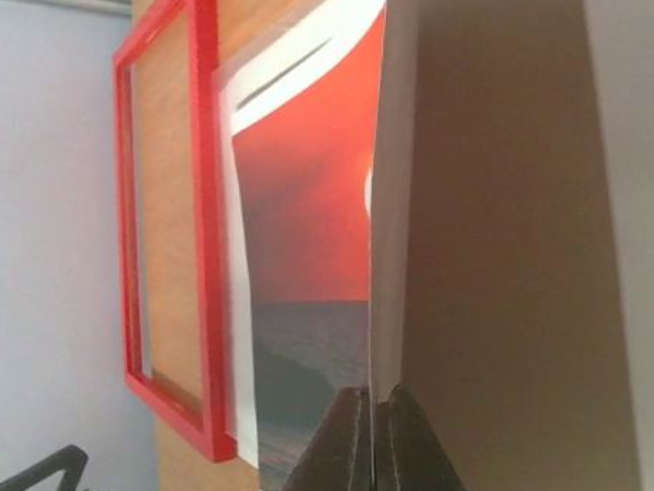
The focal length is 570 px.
Depth reading at the sheet at pixel [307, 208]?
[A] 14.0 in
[B] 29.1 in
[C] 6.8 in
-> [A]
Work out how far the sheet at pixel [307, 208] is from the spot at pixel [177, 200].
[A] 11.3 in
[B] 2.6 in
[C] 23.3 in
[D] 5.5 in
-> [A]
For this image, determine the depth of the spot at pixel [5, 88].
[A] 29.0 in
[B] 60.3 in
-> [A]
Which is farther out, the spot at pixel [177, 200] or the spot at pixel [549, 233]?
[A] the spot at pixel [549, 233]
[B] the spot at pixel [177, 200]
-> [B]
So how far away from us is the spot at pixel [16, 365] in this picture?
[A] 85.8 in
[B] 49.6 in
[C] 28.7 in
-> [C]
depth of the spot at pixel [294, 154]
[A] 14.5 in
[B] 7.7 in
-> [A]
